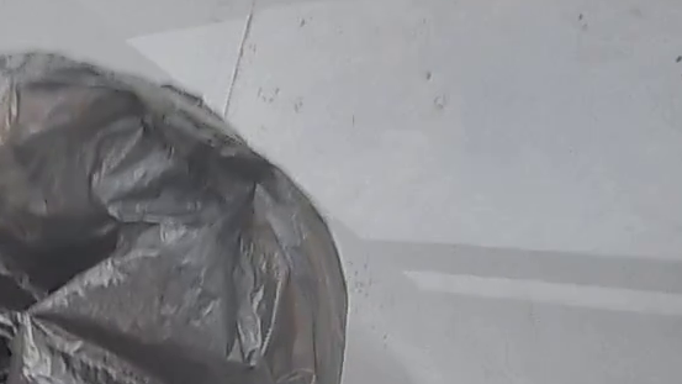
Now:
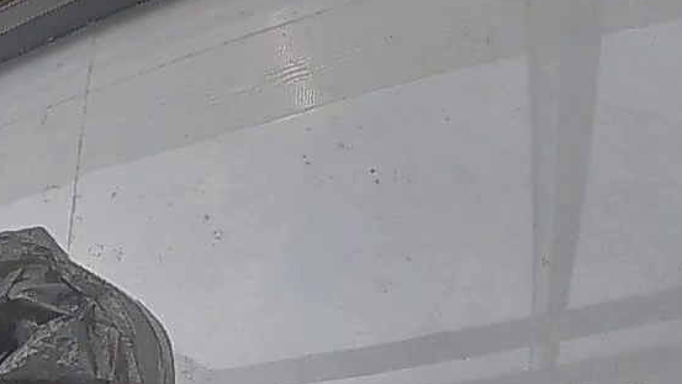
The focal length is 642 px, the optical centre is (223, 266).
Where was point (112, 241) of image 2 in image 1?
[292, 84]
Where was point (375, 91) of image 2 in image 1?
out of view
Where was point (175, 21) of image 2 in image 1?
out of view
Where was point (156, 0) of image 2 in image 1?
out of view
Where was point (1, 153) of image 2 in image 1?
out of view
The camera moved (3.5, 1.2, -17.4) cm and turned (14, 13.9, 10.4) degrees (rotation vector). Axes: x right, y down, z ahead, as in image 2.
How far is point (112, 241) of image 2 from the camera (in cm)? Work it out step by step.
In image 1: (292, 84)
Lens distortion: small
Without the rotation = (292, 84) rotated by (-14, -13.9, -10.4) degrees = (117, 250)
Shift in y = 250 - 241 = 9 px, too small to triangulate
Depth ≈ 72.4 cm
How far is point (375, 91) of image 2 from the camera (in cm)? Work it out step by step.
In image 1: out of view, so can't triangulate
Depth ≈ 65.1 cm
